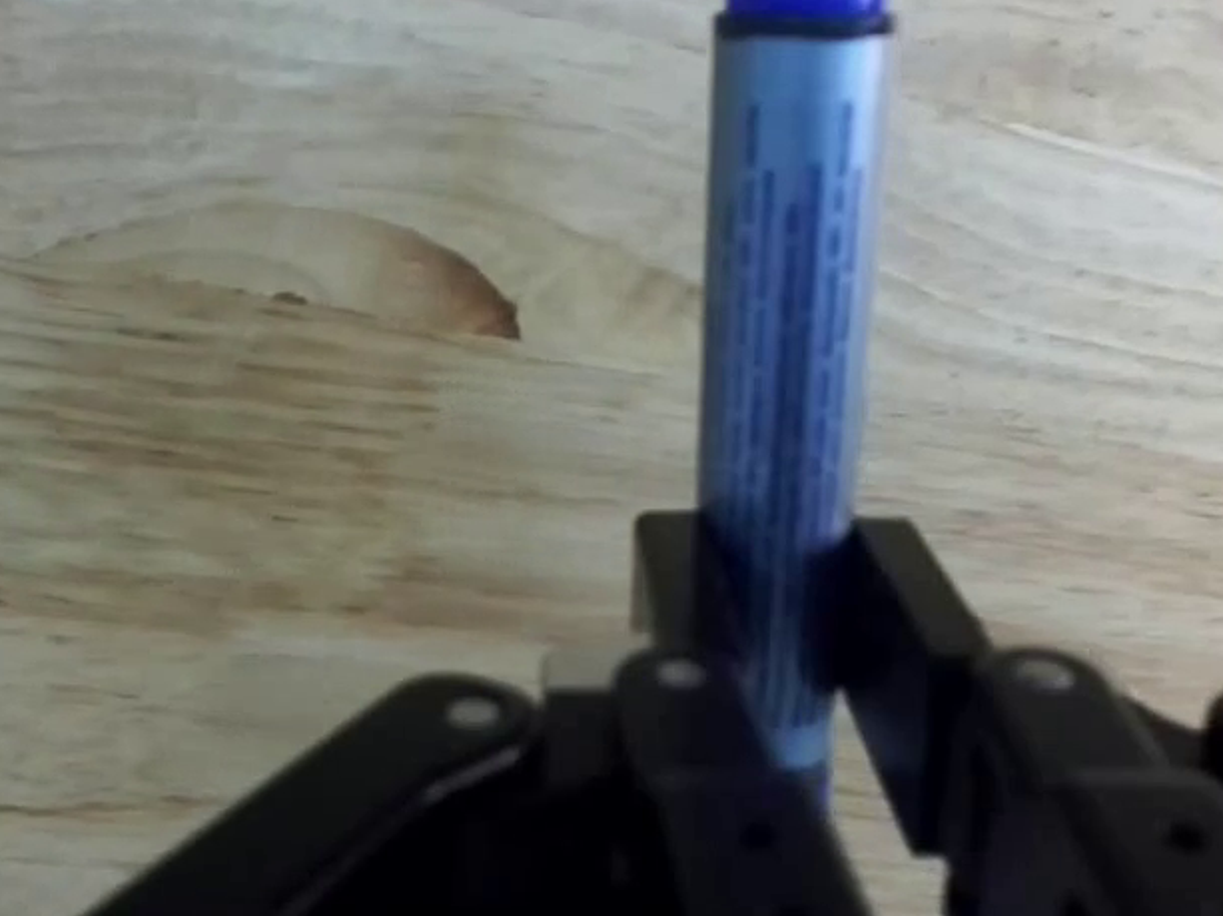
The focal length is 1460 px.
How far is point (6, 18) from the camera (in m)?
0.215
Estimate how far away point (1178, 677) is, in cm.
28.1
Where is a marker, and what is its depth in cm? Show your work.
Position in the image: (803, 24)
Edges: (703, 363), (862, 374)
Size in the image = √((862 - 703)² + (374 - 363)²) = 159 px
Real size ≈ 1.7 cm
Depth = focal length × real size / size in the image = 1460 × 1.7 / 159 = 15.6 cm
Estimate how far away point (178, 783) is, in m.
0.250
